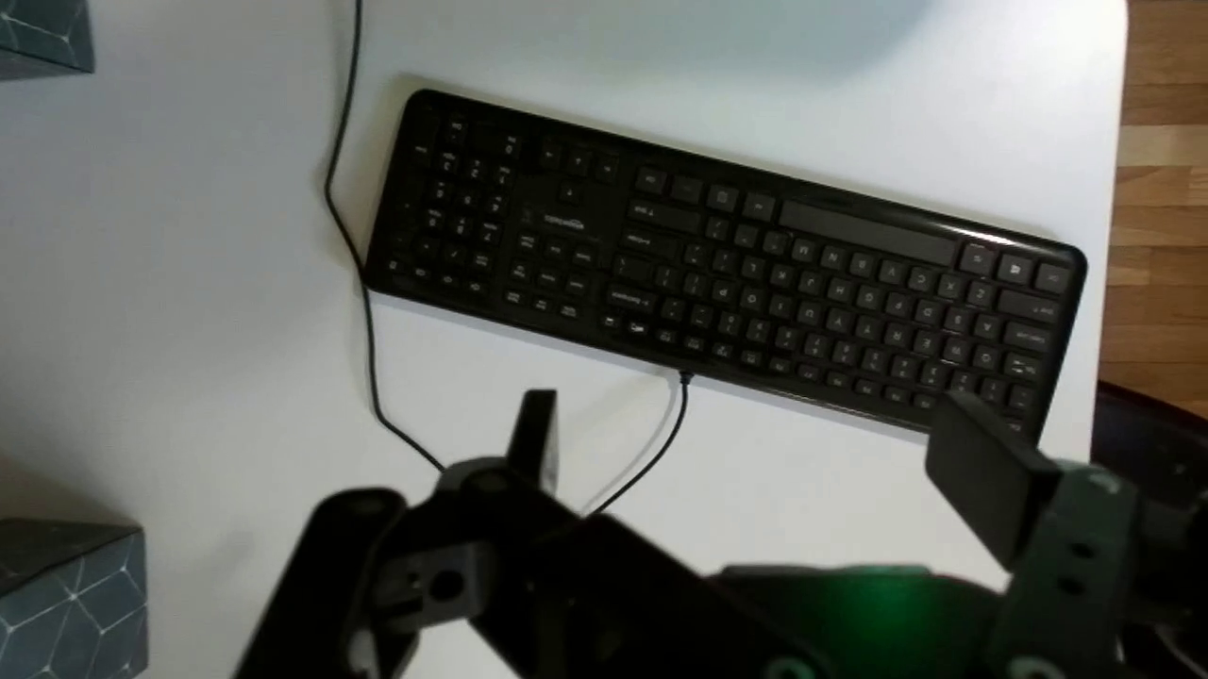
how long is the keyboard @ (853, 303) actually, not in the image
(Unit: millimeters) around 449 mm
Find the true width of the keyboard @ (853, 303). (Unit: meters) around 0.138 m
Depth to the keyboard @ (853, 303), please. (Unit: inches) around 17.5 in
